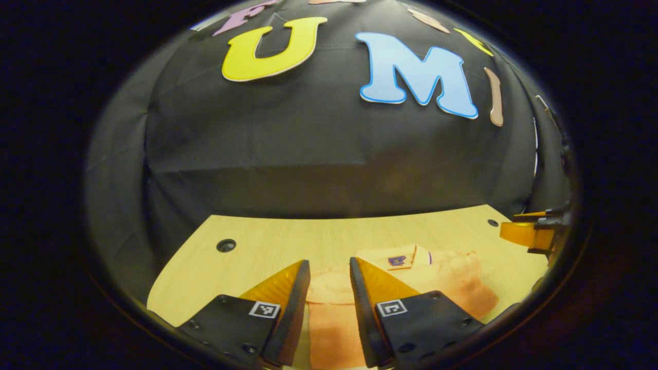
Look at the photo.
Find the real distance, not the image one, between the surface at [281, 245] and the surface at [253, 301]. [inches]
around 13 inches

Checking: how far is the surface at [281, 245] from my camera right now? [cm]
around 37 centimetres

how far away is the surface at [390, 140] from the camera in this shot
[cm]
around 39 centimetres

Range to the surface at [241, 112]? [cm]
around 35 centimetres

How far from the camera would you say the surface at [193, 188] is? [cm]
around 44 centimetres

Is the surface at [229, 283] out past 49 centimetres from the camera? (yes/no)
no

